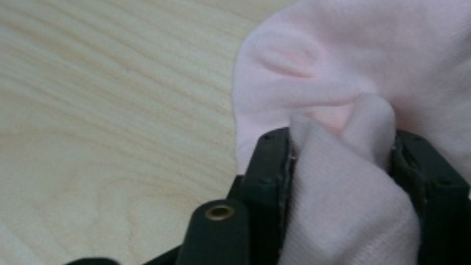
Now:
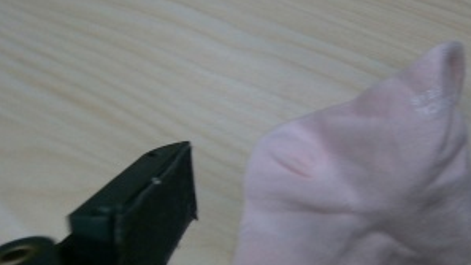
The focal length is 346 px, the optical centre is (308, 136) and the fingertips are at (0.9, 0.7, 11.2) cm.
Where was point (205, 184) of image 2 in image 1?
[174, 125]
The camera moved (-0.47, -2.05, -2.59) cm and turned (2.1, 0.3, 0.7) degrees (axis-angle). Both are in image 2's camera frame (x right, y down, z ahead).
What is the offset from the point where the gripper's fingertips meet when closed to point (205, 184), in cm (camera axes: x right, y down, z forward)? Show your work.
Match in image 1: (174, 125)
Lens distortion: small
Without the rotation = (174, 125) rotated by (-2.1, -0.3, -0.7) degrees = (172, 139)
Disparity in y = 139 - 184 = -45 px
Pixels from centre = 139 - 136 = 3 px
Depth = (focal length · move down - pixels from centre · move ahead) / disparity = (346 · (-2.05) - 3 · (-2.59)) / (-45) = (-709.3 - (-7.77)) / (-45) = -701.53 / (-45) = 15.6 cm
Right of the camera = (x - centre x) · depth / focal length = (205 - 308) · 15.6 / 346 = -4.6 cm
Down from the camera = (y - centre y) · depth / focal length = (184 - 136) · 15.6 / 346 = 2.2 cm
Offset = (right, down, depth) - fingertips = (-4.6, 2.2, 15.6) - (0.9, 0.7, 11.2) = (-5.5, 1.5, 4.4) cm
Would the fingertips close on that exact spot? no
